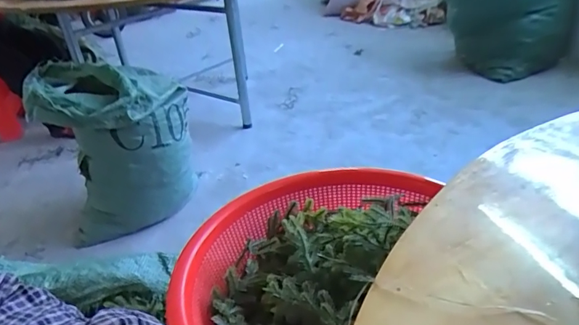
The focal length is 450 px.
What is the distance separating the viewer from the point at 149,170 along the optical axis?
1425 mm

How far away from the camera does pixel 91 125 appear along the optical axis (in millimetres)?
1264

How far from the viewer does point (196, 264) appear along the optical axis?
1.957 ft

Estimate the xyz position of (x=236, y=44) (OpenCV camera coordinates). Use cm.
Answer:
(-26.8, -59.6, 225.4)

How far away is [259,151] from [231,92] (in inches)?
24.07

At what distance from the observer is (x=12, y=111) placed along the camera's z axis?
214.9 cm

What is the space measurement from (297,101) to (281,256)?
5.817 ft

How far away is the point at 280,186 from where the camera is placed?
0.707 meters

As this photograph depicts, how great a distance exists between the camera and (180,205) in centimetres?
154.4

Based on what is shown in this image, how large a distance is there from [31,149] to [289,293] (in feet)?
6.383

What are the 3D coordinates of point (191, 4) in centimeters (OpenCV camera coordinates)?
(-35.6, -57.6, 163.4)

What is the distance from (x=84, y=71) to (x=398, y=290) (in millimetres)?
1324

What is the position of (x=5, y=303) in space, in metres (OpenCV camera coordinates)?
(-0.182, 0.091, 0.288)

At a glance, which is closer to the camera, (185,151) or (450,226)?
(450,226)

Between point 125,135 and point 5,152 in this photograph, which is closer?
point 125,135

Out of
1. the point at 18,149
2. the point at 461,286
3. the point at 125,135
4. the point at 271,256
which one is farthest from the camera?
the point at 18,149

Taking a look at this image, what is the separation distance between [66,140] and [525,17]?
7.199ft

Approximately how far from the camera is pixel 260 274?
60.0cm

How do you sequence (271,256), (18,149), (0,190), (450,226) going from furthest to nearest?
(18,149)
(0,190)
(271,256)
(450,226)

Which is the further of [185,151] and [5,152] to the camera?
[5,152]

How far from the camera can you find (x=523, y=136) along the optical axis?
48.4cm

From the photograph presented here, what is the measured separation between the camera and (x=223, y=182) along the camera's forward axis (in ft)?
5.826

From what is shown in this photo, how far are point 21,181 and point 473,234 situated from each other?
2.019m
